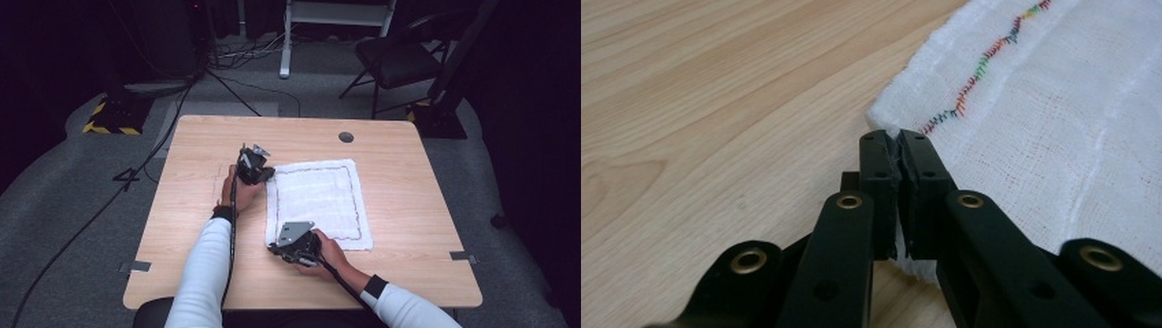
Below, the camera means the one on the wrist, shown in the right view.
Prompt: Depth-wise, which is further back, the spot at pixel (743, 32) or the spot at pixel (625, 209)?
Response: the spot at pixel (743, 32)

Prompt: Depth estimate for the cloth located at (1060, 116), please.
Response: ~0.130 metres

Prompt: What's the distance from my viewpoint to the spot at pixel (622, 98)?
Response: ~0.120 metres

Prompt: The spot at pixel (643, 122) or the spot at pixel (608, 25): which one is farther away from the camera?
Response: the spot at pixel (608, 25)

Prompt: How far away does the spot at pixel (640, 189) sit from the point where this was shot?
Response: ~0.104 metres

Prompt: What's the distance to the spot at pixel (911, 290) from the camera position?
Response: ~0.094 metres

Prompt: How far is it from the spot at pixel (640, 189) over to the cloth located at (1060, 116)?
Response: ~0.170 metres

